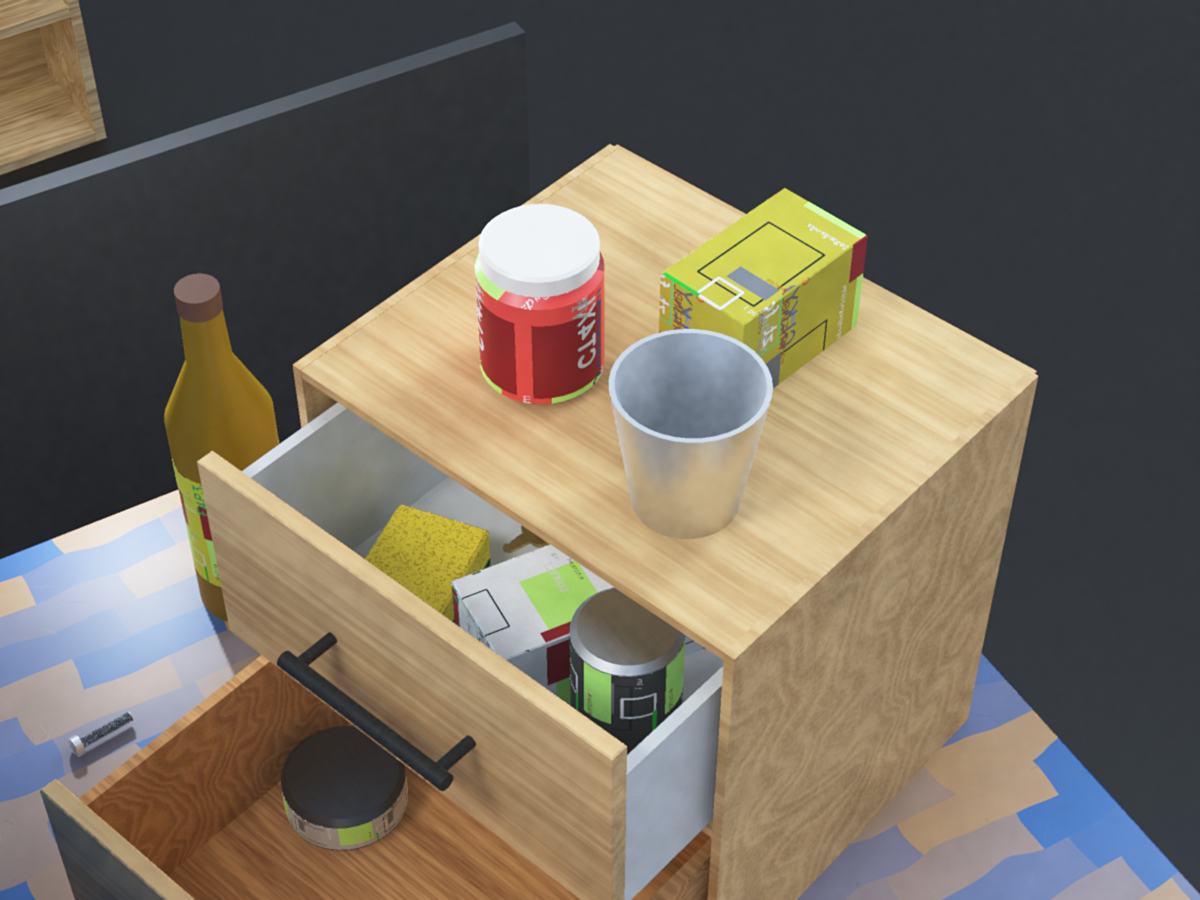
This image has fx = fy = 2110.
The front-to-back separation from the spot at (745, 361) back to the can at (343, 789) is 26 centimetres.
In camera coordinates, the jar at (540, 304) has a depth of 120 centimetres.
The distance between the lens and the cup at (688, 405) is 120 centimetres.
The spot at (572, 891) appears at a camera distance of 122 centimetres.
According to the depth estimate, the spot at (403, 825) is 145 centimetres from the camera.
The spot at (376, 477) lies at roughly 138 centimetres from the camera.
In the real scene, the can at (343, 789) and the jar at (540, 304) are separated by 41 centimetres, point to point.
